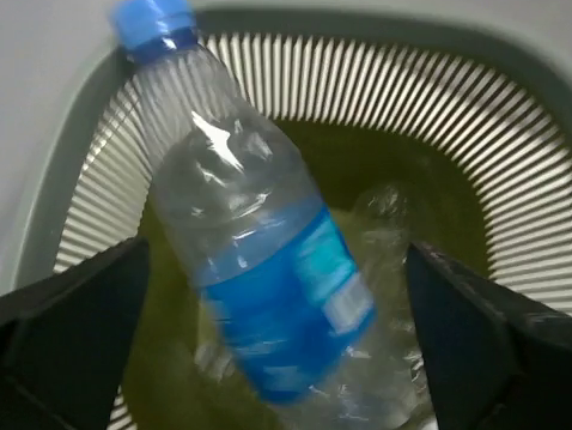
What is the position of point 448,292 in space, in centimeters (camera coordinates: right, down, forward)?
(3.7, 1.8, 10.8)

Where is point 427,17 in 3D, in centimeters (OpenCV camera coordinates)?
(6.7, -9.3, 21.6)

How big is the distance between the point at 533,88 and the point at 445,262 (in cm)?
15.1

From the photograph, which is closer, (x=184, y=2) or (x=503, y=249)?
(x=184, y=2)

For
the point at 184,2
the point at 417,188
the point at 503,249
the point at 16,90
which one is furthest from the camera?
the point at 16,90

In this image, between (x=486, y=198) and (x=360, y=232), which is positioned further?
(x=360, y=232)

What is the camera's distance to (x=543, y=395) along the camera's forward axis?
2.64 inches

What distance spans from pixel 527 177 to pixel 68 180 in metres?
0.235

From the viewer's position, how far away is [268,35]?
243 mm

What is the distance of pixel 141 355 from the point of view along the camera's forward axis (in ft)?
0.942

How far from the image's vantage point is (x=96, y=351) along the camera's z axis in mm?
112

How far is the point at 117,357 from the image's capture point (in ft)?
0.412

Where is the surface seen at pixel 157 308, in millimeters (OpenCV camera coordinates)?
(-86, 62, 317)

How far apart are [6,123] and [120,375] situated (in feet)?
1.276

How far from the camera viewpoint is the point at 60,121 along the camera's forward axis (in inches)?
7.97

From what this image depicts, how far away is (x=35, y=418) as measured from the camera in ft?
0.287

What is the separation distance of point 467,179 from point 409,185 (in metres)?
0.056

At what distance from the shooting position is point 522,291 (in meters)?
0.258

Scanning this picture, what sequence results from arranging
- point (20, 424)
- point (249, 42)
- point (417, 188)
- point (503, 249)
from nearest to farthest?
point (20, 424) → point (249, 42) → point (503, 249) → point (417, 188)

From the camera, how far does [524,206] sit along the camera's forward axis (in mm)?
260

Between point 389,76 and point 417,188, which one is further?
point 417,188

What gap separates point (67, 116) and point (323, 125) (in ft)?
0.547

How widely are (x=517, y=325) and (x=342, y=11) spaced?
0.185 metres
